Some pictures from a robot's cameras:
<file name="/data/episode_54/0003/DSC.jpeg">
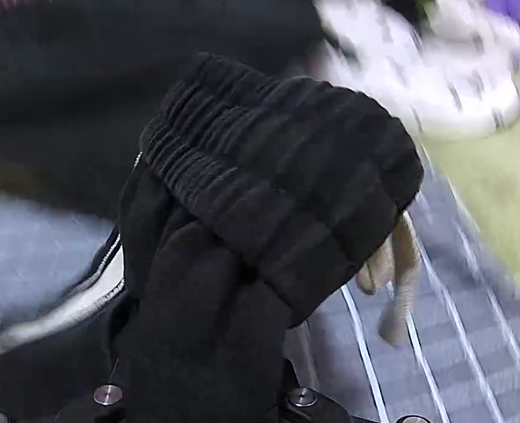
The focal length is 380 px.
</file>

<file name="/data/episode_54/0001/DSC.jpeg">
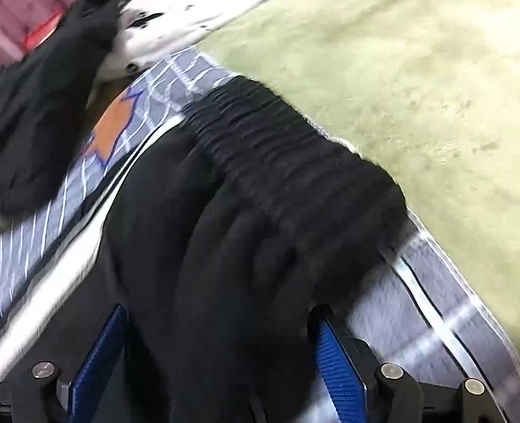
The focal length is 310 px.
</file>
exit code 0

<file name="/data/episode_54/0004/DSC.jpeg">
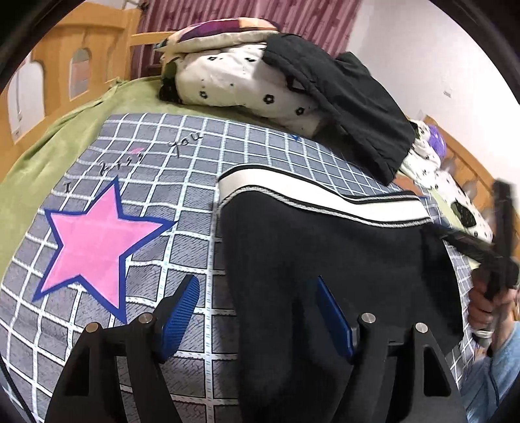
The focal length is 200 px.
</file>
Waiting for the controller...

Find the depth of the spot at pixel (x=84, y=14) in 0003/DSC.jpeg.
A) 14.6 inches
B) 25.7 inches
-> A
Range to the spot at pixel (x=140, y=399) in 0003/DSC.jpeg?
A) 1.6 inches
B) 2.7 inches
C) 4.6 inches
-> B
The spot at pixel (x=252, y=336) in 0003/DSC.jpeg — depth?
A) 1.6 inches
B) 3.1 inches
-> B
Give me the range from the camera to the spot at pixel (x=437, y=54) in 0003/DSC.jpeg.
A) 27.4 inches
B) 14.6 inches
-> A
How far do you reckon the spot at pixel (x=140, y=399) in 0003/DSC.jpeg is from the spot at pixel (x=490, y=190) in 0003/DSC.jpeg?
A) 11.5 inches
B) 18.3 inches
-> B
